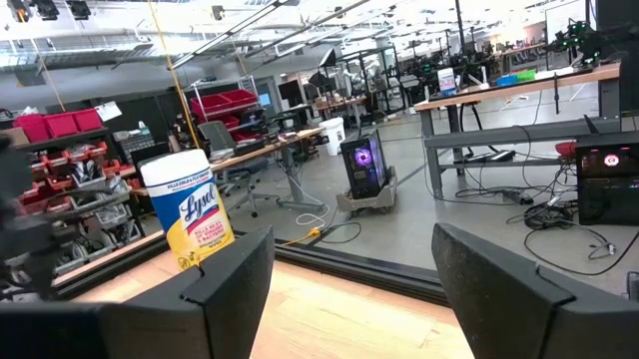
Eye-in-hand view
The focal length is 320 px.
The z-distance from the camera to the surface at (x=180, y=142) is 431 cm.
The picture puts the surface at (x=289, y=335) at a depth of 37 cm.
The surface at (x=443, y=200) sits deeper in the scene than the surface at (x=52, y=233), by 215 cm.
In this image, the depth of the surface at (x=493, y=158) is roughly 251 cm.
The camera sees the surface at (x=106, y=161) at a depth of 202 cm.
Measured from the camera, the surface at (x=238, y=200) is 380 cm away.
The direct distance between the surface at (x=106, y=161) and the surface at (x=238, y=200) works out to 185 cm.
